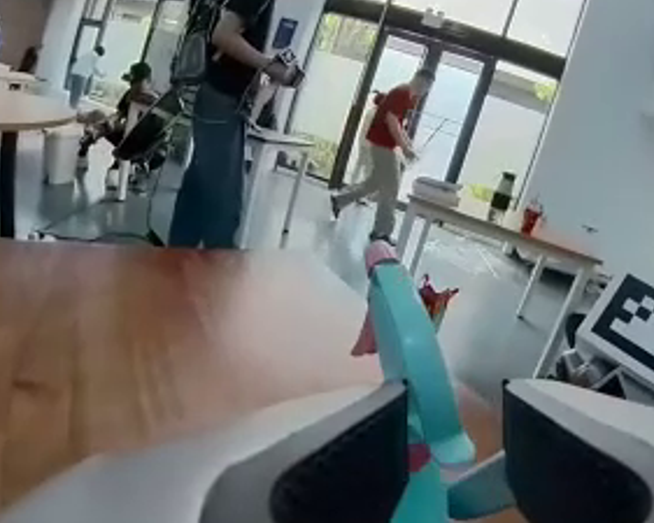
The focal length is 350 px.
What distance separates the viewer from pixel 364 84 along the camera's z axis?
4384mm

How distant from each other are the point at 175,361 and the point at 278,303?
0.562ft

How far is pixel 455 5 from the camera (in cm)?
360.1

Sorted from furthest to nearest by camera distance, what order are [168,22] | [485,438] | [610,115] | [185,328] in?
[168,22], [610,115], [185,328], [485,438]

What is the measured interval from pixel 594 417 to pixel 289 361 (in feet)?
1.171

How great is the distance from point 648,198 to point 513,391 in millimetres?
4707

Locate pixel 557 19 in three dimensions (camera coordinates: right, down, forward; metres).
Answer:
(2.666, -3.057, 3.082)

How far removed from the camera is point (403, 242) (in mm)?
1659

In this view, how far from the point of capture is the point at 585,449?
5.6cm

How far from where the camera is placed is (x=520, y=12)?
10.733 feet

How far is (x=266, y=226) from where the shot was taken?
117.52 inches

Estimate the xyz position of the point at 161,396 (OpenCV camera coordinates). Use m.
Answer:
(-0.149, 0.118, 0.317)

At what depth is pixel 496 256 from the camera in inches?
142.05

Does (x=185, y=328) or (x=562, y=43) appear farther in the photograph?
(x=562, y=43)

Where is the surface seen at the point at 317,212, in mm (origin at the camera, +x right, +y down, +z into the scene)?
(-104, -493, 3674)

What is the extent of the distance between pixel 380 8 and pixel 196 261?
4.882 m

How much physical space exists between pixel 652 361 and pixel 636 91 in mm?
4677

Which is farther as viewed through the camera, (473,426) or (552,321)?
(552,321)

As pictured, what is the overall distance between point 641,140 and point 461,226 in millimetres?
3494

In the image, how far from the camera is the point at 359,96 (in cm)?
445.6

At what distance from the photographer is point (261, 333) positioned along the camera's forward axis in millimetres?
437

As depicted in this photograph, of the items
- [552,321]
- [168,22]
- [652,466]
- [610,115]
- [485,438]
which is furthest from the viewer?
[168,22]

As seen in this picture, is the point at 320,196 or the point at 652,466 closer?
the point at 652,466
